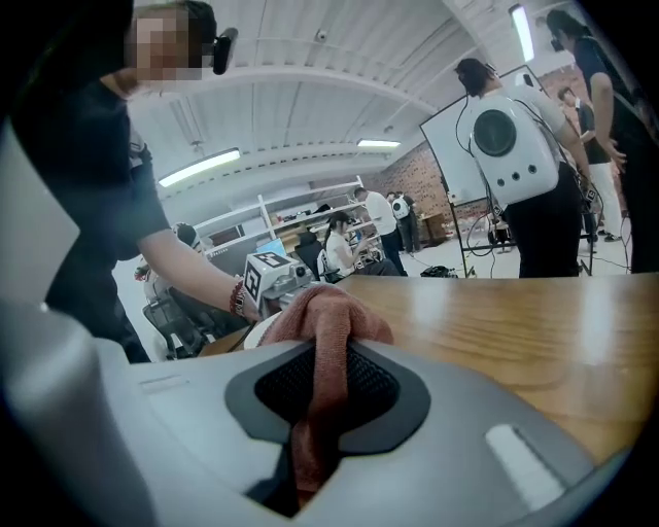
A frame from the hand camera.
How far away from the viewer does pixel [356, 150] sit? 304.0 centimeters
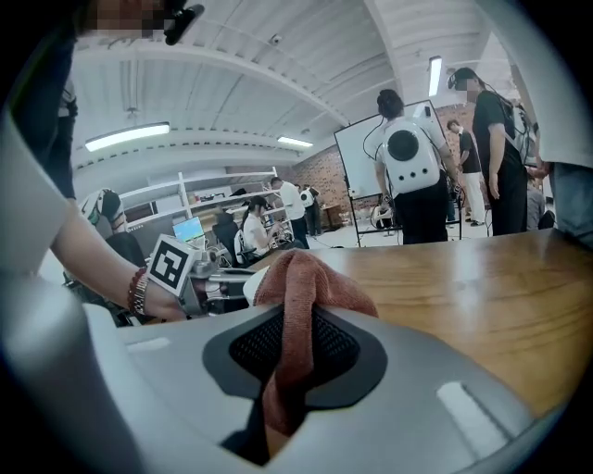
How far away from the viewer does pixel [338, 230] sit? 367.2 centimeters
